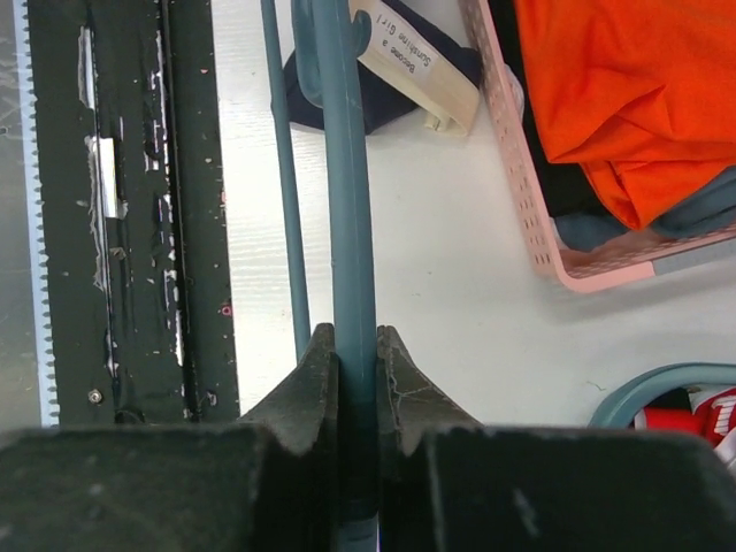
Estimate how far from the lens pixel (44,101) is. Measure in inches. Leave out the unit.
16.9
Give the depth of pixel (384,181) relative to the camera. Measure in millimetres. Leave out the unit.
429
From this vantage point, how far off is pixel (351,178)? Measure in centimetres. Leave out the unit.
11.8
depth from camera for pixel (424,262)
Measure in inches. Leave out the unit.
16.8
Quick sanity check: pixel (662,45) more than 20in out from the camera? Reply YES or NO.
NO
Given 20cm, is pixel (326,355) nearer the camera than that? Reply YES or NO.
YES
